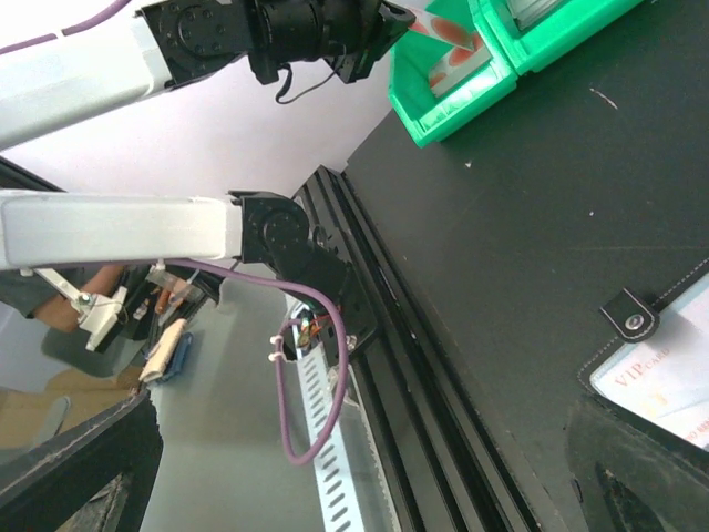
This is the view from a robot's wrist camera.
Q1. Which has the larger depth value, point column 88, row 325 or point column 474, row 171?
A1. My answer is point column 88, row 325.

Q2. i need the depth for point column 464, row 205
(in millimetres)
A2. Roughly 416 mm.

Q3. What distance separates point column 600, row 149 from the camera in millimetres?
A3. 330 mm from the camera.

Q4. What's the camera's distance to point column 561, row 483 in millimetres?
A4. 239 mm from the camera.

